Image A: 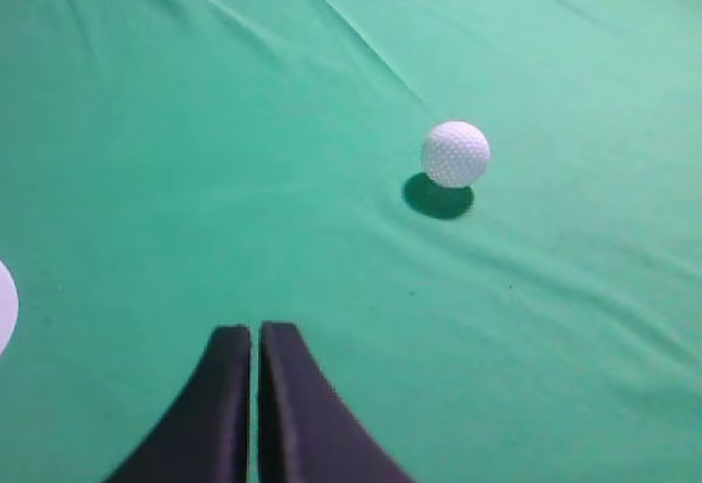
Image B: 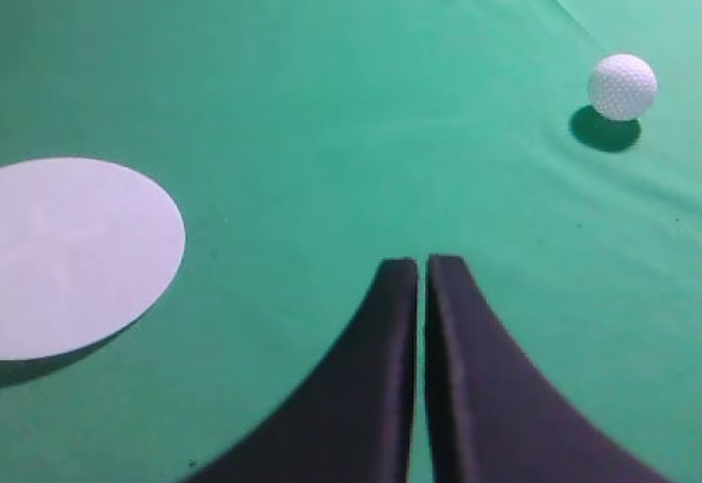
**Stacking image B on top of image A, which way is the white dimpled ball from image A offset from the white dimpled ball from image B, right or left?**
left

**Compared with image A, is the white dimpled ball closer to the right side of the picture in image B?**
yes

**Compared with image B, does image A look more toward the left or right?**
right

